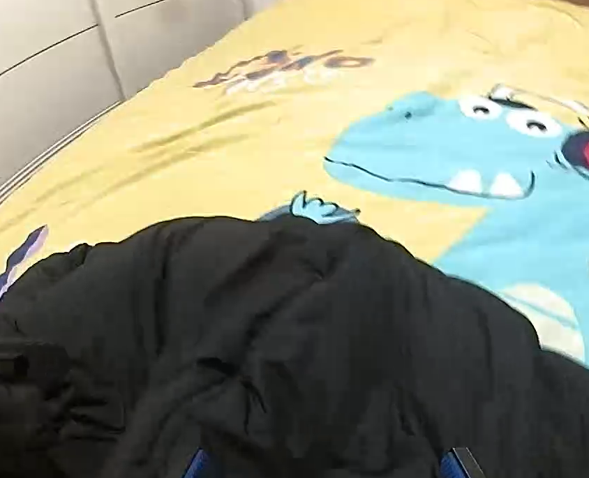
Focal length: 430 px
Prompt: Quick one: point 369,201 or point 125,166, which is farther out from the camera?
Response: Point 125,166

Prompt: Estimate how far from the lens point 435,176 is. A rough figure will do. Write numbers in words.
Response: Forty-seven centimetres

Prompt: Please verify whether the lens is less than 40 centimetres from point 378,163. True or false?
Response: False

Prompt: Measure how far point 125,166 and point 435,176 are from each other. A rough figure will do. Write numbers in words.
Response: Forty-six centimetres

Prompt: Which lies at a shorter distance from the camera: point 380,195 or point 503,243?
Response: Point 503,243

Prompt: From the camera's point of view, is point 21,164 more than 200 centimetres away? True or false?
Response: False

Prompt: What's the spatial distance between point 369,201 and point 21,164? A rough figure will do. Write numbers in words.
Response: One hundred fifteen centimetres

